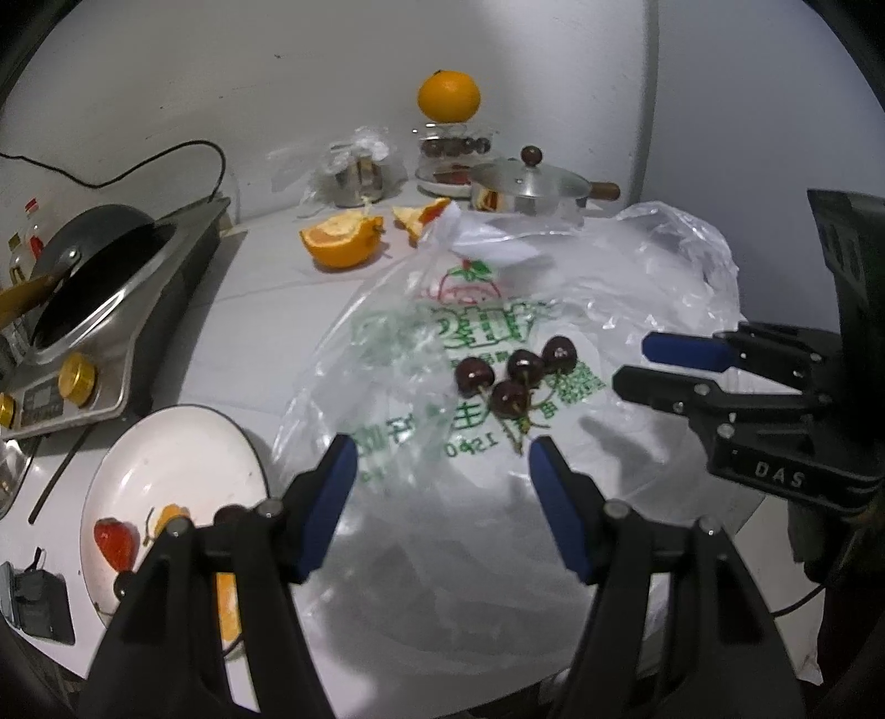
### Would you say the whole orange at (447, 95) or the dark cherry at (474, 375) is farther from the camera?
whole orange

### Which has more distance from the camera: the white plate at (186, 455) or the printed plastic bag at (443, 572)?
white plate

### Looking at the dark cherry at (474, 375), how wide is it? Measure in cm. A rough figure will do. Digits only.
3

